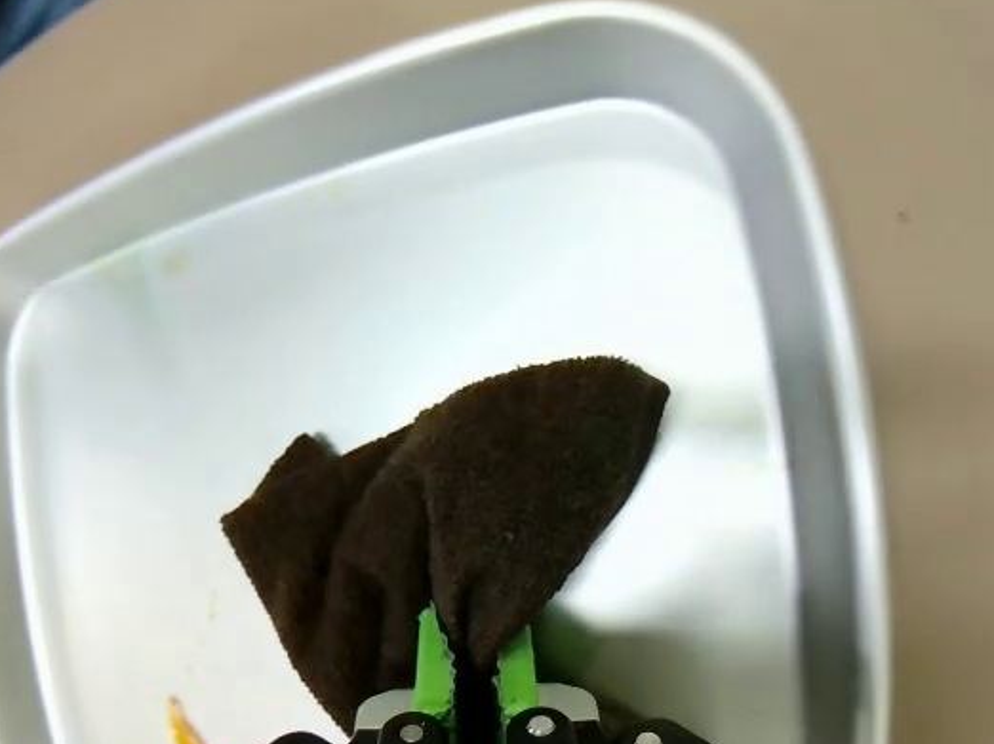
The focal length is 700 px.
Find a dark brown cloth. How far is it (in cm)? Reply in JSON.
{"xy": [469, 512], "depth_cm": 13.7}
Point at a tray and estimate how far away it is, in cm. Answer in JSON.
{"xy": [566, 179], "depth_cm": 16.7}
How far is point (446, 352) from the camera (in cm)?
17.8
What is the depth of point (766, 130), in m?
0.134
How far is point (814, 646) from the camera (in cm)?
14.3
